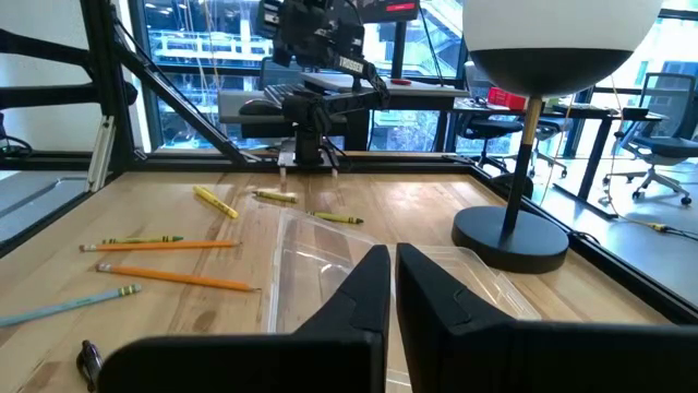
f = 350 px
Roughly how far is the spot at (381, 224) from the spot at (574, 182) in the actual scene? 360.3 centimetres
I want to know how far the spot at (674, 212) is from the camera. 301.0 centimetres
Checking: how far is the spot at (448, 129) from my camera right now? 331.5 centimetres
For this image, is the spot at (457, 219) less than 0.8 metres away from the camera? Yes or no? yes
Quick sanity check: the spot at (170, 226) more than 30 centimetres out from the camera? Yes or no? yes
